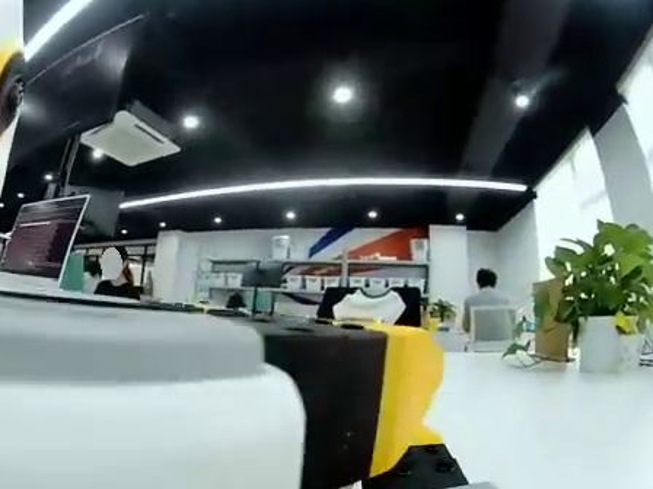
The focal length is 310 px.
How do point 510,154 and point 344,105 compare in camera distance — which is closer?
point 344,105

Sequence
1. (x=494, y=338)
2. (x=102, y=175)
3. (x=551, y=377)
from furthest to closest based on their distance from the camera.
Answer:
(x=102, y=175) > (x=494, y=338) > (x=551, y=377)

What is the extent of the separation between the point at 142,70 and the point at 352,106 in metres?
2.077

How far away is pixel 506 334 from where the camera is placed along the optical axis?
2140 millimetres

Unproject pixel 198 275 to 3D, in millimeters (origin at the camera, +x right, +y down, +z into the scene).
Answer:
(-2356, 550, 5342)

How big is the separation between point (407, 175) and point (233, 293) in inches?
136.86

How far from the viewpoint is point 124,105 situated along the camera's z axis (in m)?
2.239

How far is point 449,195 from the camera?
181.97 inches

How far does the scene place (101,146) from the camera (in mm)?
2677

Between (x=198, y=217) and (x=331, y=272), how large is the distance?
8.695ft

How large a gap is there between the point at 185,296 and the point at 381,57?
4883mm

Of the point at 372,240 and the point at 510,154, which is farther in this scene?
the point at 372,240

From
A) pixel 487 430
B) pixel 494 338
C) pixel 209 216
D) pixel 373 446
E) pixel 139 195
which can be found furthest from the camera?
pixel 209 216

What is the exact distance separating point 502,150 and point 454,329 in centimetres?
230.9

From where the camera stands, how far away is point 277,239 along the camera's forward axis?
5.465 m

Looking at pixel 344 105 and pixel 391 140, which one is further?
pixel 391 140

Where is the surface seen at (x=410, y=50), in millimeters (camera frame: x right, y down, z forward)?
(716, -1619, 2113)

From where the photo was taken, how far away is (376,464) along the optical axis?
5.1 cm

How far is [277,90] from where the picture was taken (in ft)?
8.870

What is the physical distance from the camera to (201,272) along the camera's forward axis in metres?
5.361

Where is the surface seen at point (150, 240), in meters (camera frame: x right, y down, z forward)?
(-3.427, -0.146, 5.357)

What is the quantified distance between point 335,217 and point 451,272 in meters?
2.228

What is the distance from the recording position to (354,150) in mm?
3742
